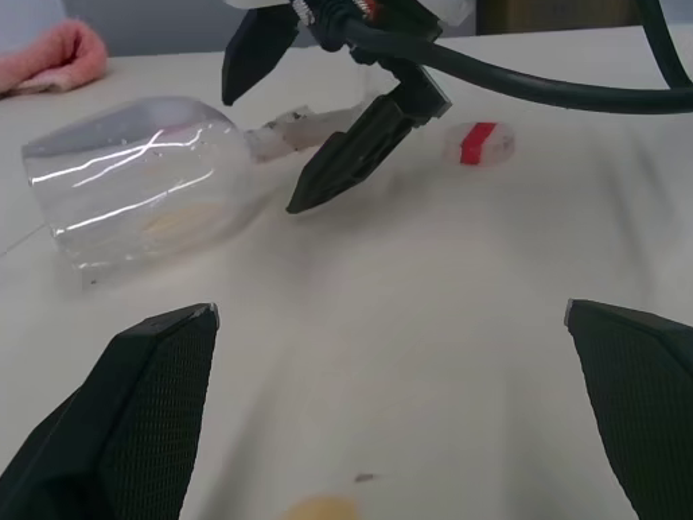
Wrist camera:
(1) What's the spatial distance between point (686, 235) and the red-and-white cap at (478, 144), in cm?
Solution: 11.7 centimetres
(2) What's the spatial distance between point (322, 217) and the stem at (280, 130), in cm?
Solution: 6.7 centimetres
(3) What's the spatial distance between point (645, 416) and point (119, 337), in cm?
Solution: 7.8 centimetres
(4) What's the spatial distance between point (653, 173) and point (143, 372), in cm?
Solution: 28.3 centimetres
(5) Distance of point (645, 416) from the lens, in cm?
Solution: 7.5 centimetres
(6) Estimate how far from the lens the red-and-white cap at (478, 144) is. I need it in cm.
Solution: 29.8 centimetres
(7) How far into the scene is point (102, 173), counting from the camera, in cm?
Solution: 22.8 centimetres
